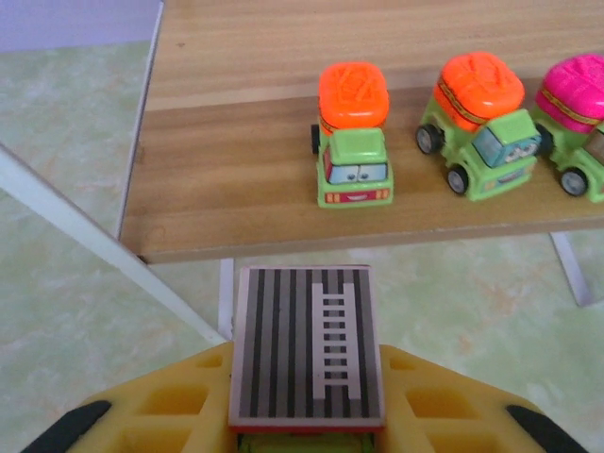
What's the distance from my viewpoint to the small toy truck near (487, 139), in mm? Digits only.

132

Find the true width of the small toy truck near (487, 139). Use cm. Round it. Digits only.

4

